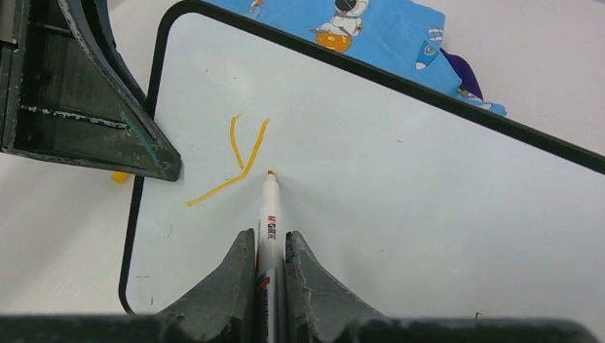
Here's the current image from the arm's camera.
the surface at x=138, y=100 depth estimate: 0.23 m
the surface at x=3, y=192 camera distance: 0.35 m
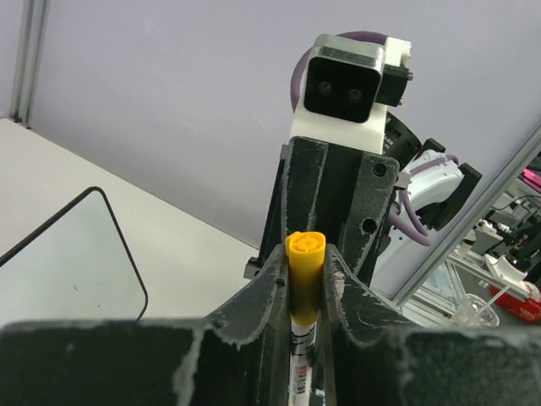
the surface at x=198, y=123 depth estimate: 0.84 m
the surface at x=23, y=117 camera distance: 0.92 m
